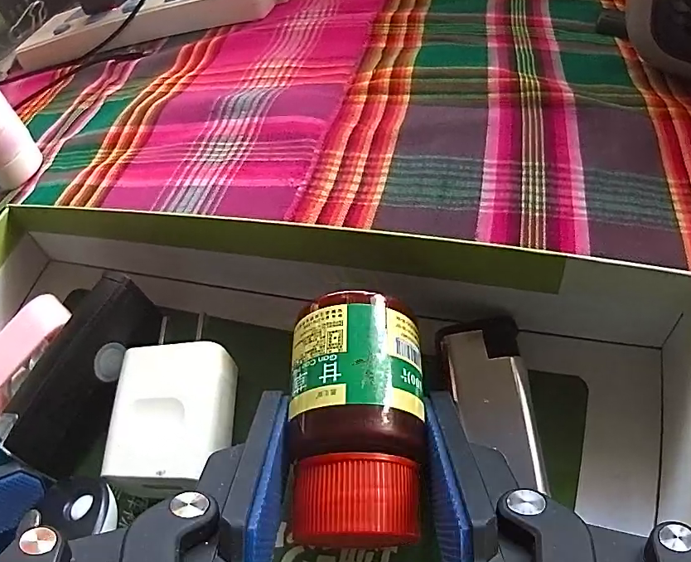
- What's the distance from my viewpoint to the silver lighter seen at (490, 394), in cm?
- 12.0 centimeters.
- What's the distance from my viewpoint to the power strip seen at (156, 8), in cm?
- 32.0 centimeters.
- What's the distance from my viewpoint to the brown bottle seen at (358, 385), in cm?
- 10.4 centimeters.
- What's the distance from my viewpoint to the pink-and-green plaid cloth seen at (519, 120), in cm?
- 20.2 centimeters.
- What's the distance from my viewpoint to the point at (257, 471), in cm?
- 8.8 centimeters.
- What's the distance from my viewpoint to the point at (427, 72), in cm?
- 23.5 centimeters.
